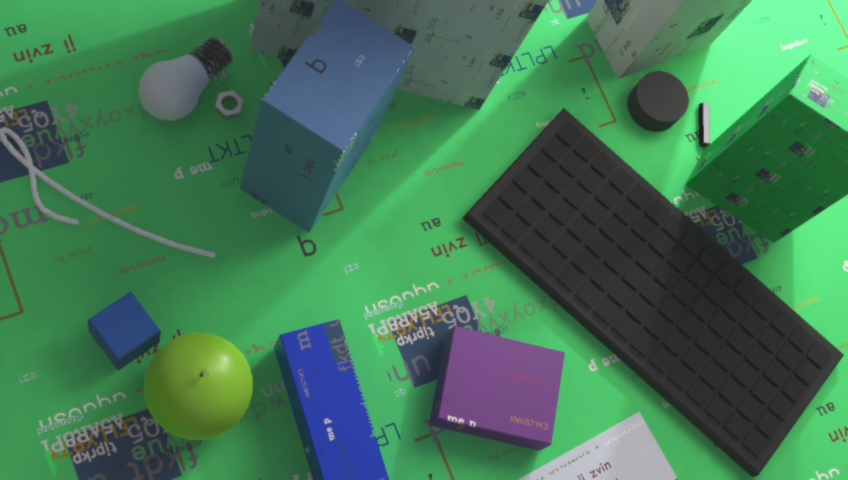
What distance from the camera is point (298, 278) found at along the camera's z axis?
0.958 meters

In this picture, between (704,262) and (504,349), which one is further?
(704,262)

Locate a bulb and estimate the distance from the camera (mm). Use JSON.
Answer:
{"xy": [182, 80], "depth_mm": 942}

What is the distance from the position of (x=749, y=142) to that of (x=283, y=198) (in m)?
0.352

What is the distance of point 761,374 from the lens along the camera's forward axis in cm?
100.2

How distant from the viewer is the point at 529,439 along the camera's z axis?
36.55 inches

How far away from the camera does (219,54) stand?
3.171ft

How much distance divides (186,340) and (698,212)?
1.440 feet

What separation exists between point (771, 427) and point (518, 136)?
30.3cm

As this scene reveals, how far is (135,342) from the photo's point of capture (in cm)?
88.1

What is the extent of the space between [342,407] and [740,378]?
0.320 meters

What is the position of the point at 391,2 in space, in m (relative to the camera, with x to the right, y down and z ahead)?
(-0.023, -0.168, 0.904)

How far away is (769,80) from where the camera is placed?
1108 mm

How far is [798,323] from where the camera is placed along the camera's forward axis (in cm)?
102.3

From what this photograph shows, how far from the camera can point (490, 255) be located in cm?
99.8

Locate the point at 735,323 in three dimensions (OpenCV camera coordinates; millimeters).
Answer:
(247, 66, 1011)

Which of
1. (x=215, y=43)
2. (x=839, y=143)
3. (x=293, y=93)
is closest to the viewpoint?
(x=293, y=93)

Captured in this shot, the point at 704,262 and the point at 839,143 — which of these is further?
the point at 704,262
